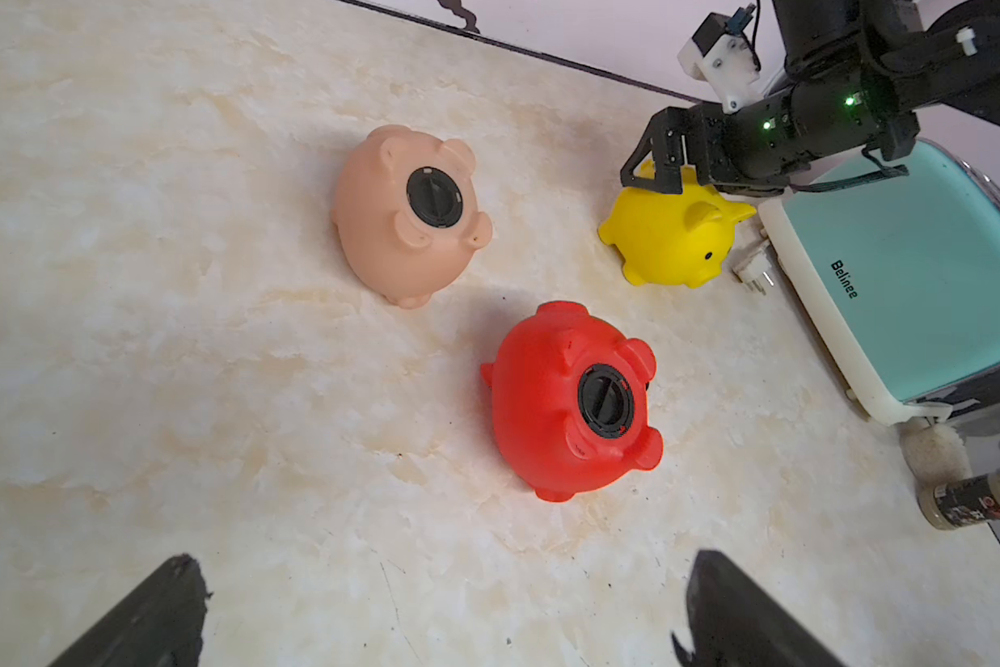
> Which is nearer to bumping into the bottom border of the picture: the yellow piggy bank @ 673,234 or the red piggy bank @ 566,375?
the red piggy bank
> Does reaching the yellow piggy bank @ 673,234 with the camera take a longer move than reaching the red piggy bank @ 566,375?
yes
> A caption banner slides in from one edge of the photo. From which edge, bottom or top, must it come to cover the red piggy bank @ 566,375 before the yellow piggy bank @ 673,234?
bottom
